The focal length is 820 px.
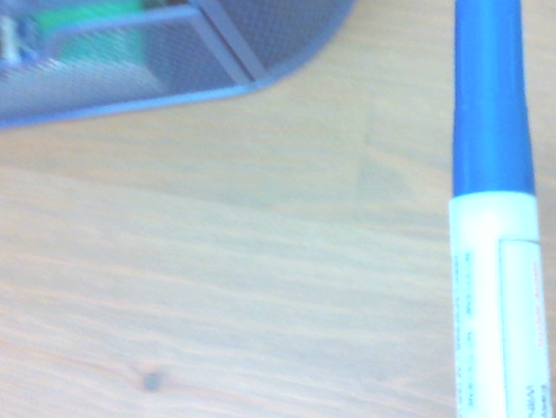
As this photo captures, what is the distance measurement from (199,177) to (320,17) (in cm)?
6.9

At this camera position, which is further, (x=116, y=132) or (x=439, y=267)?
(x=116, y=132)

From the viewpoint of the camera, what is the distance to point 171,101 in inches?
11.43

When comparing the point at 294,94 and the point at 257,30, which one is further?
the point at 294,94

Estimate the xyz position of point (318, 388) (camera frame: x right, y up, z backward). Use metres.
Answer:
(0.013, -0.057, -0.268)

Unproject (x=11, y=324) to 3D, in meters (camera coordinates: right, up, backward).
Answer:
(-0.092, -0.040, -0.295)

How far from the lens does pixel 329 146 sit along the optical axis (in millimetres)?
279

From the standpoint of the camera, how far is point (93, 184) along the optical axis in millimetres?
296

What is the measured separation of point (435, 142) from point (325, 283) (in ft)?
0.195

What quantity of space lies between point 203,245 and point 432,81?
0.315 ft

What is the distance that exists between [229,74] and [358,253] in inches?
2.90

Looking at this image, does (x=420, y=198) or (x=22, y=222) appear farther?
(x=22, y=222)

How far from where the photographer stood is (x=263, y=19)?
250 mm

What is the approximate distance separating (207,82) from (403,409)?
124 mm

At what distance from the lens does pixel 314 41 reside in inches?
10.93

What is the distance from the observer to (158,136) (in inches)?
11.56

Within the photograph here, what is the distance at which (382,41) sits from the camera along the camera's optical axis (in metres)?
0.281

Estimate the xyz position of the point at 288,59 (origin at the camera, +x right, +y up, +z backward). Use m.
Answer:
(0.004, 0.051, -0.277)

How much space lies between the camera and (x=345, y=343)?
268 mm

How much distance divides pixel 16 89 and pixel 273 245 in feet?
0.323

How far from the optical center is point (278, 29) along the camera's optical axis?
26.0cm
